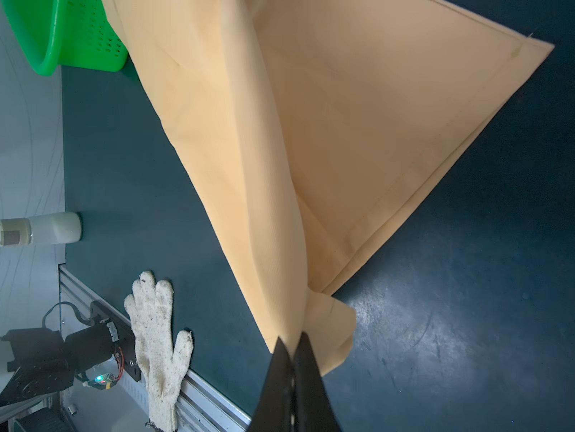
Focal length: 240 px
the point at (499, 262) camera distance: 153 millimeters
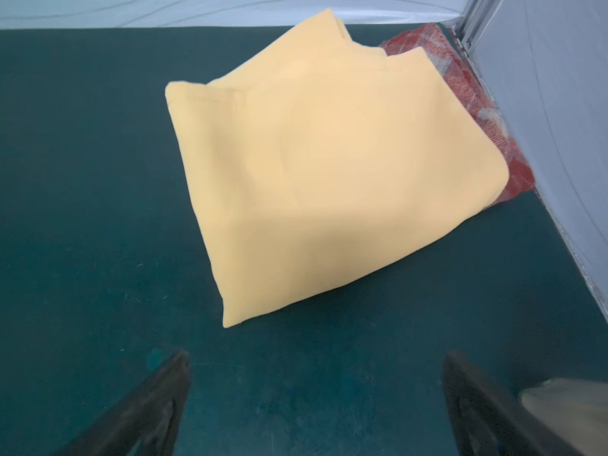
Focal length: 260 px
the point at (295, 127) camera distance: 213 millimeters
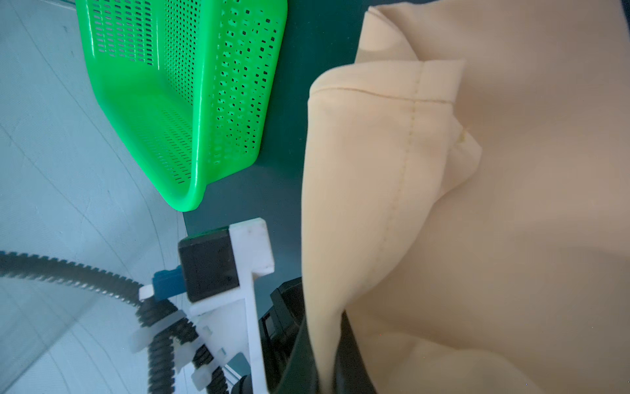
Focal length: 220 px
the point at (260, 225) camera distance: 124 millimeters
